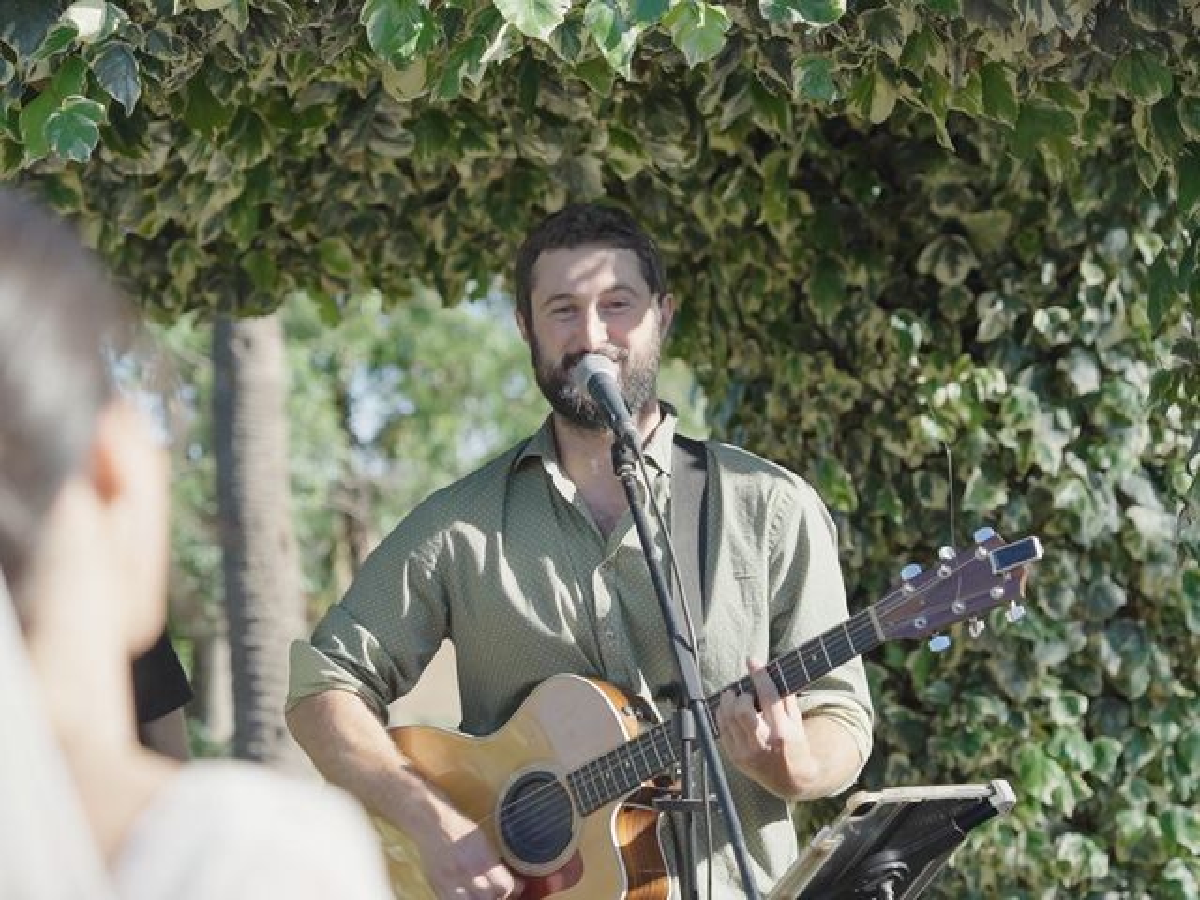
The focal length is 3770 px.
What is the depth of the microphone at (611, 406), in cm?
646.9
